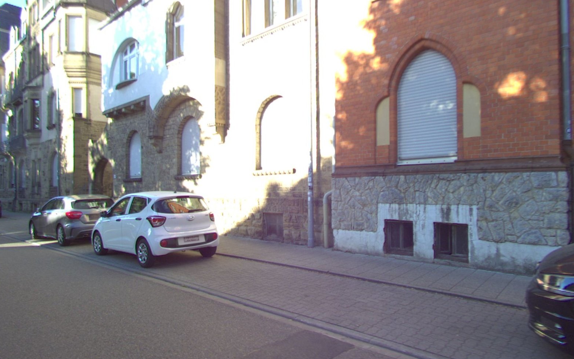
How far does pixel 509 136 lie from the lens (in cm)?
616

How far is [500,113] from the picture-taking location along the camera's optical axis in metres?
6.22

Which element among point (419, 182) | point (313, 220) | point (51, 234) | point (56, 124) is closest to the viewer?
point (419, 182)

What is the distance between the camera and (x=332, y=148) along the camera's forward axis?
29.0 feet

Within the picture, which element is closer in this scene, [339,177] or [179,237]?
[179,237]

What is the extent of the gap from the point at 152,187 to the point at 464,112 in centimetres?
1169

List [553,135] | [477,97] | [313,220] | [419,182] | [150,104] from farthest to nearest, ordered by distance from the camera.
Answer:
[150,104], [313,220], [419,182], [477,97], [553,135]

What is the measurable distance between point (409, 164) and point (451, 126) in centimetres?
105

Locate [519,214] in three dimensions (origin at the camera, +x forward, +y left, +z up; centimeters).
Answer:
(600, -379, -55)

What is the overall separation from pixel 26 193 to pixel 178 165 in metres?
19.9

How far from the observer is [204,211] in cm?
790

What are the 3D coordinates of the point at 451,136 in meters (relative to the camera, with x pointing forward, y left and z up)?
(6.99, -3.14, 0.79)

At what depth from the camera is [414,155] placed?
743 centimetres

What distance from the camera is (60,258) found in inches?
339

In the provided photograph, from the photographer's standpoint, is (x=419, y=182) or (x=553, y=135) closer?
(x=553, y=135)

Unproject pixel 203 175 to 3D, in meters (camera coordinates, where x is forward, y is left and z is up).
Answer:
(12.25, 2.80, 0.13)

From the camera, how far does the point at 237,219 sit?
11.0 m

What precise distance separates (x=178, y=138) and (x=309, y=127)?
6.36 meters

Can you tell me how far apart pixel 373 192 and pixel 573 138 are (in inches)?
135

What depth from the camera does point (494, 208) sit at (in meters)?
6.21

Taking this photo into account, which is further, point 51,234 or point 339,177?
point 51,234

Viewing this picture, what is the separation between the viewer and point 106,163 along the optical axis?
1828 centimetres

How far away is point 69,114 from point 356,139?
19.1 m
